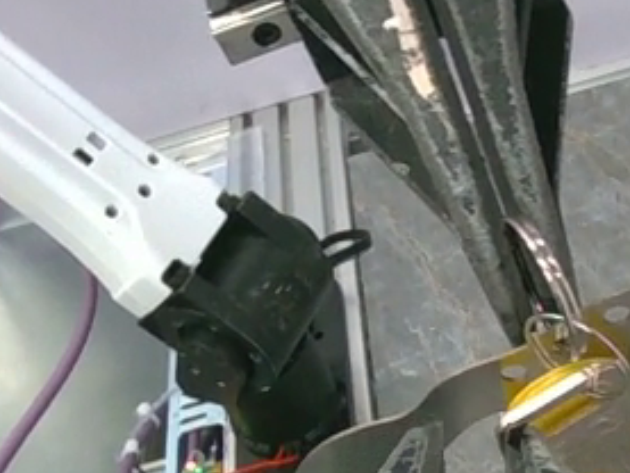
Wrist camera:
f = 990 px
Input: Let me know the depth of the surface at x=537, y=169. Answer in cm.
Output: I'd estimate 14.5 cm.
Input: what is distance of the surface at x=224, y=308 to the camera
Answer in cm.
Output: About 46.7 cm from the camera.
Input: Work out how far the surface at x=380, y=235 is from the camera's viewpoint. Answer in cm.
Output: Its depth is about 67.2 cm.
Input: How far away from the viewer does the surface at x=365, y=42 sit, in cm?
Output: The surface at x=365, y=42 sits about 14.8 cm away.
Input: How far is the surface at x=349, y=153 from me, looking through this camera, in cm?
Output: I'd say 74.8 cm.
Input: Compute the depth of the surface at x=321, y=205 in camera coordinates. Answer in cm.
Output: That's 71.3 cm.
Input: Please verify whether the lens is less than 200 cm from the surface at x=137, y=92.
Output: Yes.
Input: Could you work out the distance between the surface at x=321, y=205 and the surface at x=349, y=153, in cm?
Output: Looks like 5.7 cm.
